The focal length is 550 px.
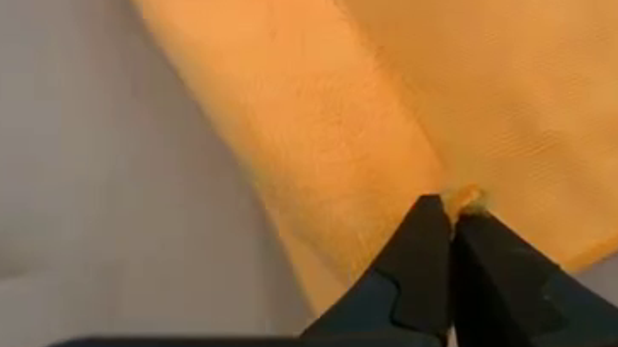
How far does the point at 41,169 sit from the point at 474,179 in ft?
0.515

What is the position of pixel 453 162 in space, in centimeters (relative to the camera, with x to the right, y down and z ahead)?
(5.6, -0.4, 20.6)

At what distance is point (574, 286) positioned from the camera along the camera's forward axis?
6.5cm

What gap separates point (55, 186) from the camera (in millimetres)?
212

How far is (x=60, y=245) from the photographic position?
0.205 meters

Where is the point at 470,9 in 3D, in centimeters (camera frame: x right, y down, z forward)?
(6.9, -7.0, 22.5)

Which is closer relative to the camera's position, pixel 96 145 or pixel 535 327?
pixel 535 327

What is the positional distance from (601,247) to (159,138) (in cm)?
17.2

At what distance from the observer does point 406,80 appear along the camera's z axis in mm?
217

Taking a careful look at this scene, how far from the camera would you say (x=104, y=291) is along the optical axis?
20.0 cm

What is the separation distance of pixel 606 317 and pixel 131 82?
0.199 m

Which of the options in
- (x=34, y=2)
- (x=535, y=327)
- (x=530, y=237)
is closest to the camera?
(x=535, y=327)

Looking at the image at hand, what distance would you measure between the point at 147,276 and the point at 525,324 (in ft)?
0.531

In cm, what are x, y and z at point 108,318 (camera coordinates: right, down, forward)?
(-6.5, 4.7, 19.8)

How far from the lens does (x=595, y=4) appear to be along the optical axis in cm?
22.4

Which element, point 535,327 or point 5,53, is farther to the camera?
point 5,53

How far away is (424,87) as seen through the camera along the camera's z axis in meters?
0.216

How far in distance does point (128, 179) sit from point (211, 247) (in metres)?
0.040

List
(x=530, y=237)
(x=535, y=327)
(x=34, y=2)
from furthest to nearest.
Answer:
(x=34, y=2)
(x=530, y=237)
(x=535, y=327)

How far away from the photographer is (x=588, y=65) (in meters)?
0.216

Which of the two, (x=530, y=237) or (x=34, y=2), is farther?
(x=34, y=2)

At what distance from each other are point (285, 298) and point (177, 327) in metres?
0.036

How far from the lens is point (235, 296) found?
0.650ft
